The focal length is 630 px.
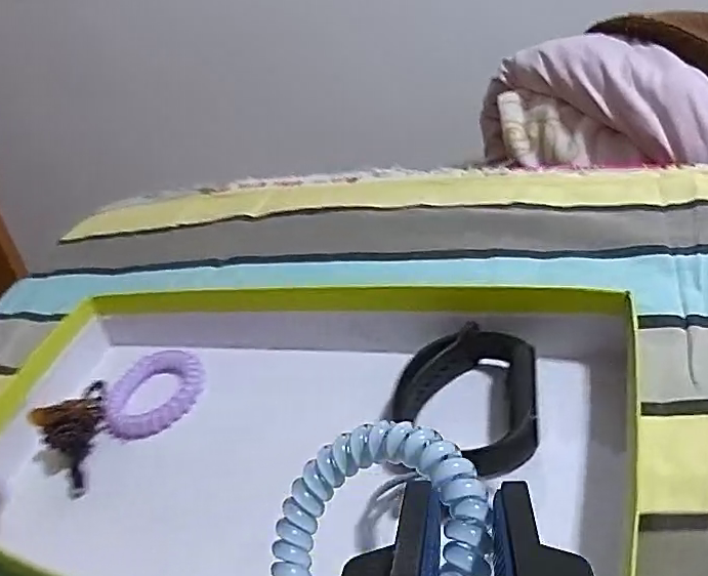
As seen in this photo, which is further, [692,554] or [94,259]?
[94,259]

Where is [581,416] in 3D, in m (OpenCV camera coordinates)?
(0.082, 0.046, 0.215)

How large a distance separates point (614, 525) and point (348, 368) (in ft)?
0.43

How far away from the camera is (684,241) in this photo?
28.5 cm

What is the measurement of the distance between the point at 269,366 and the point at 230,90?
43.07 inches

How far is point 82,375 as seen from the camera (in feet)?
1.05

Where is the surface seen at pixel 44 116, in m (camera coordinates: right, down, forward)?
(-0.681, -0.377, 1.222)

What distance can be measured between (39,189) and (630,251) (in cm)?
134.9

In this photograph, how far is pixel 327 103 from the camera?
4.271 ft

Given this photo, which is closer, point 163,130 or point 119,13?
point 119,13

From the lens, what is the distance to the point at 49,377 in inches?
11.88

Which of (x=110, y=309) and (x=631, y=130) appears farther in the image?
(x=631, y=130)

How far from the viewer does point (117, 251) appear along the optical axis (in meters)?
0.45

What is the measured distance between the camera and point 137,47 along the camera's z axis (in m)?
1.18

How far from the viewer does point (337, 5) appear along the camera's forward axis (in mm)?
1194

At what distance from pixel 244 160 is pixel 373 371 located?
1.15 meters

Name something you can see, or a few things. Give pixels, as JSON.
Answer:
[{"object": "green-rimmed white tray", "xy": [621, 436]}, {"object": "lilac coil tie", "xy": [157, 397]}, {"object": "pale blue spiral hair tie", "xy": [362, 485]}]

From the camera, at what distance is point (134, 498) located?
240mm
